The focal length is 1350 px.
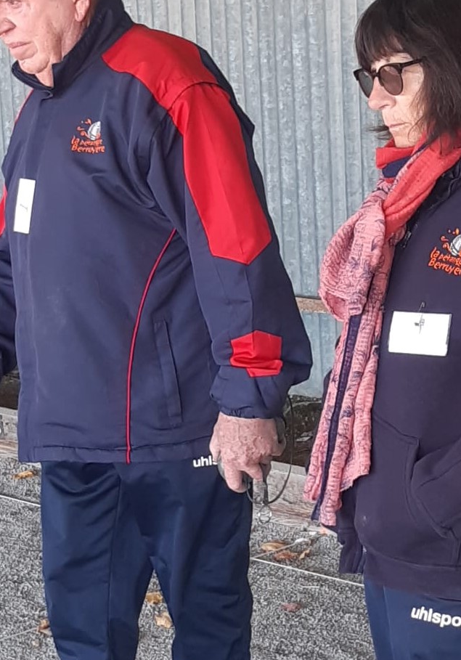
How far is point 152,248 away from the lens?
118 inches

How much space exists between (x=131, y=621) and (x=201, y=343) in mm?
728

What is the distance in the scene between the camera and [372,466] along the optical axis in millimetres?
2243

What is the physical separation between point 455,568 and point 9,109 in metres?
6.86

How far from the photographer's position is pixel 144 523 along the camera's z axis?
318 cm

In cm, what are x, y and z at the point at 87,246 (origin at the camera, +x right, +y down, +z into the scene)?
(-31, -18, 299)

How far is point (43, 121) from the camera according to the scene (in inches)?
122

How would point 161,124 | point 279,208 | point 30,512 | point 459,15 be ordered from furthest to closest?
point 279,208
point 30,512
point 161,124
point 459,15

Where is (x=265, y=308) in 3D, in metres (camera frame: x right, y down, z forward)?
(0.07, -0.04, 2.82)

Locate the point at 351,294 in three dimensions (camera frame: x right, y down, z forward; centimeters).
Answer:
(20, -6, 224)

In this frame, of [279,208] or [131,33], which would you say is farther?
[279,208]

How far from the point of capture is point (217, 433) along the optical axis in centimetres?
283

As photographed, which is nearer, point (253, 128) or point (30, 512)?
point (253, 128)

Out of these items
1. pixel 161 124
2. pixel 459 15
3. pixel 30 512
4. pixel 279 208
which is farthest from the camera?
pixel 279 208

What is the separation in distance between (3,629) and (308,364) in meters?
2.30

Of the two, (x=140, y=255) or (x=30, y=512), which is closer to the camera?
(x=140, y=255)

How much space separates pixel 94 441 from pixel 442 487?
1.14 meters

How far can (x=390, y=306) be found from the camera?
2237 millimetres

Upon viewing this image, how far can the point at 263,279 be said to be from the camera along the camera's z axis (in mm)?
2832

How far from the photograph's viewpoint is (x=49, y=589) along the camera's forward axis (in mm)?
3215

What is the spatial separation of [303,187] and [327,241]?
13.4 inches

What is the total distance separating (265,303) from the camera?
2825 millimetres

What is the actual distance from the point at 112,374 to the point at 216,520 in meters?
0.43
